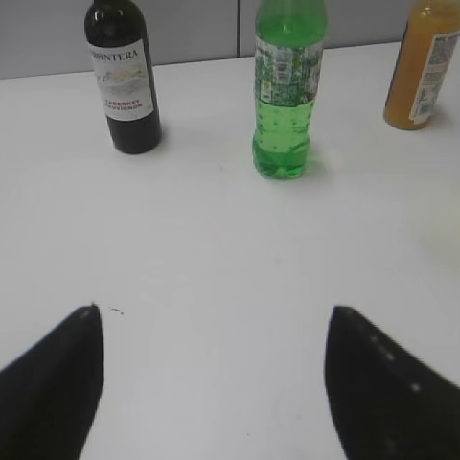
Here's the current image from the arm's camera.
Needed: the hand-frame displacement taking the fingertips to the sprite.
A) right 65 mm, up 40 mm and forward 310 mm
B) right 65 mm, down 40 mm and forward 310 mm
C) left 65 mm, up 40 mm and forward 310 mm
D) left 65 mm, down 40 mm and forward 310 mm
A) right 65 mm, up 40 mm and forward 310 mm
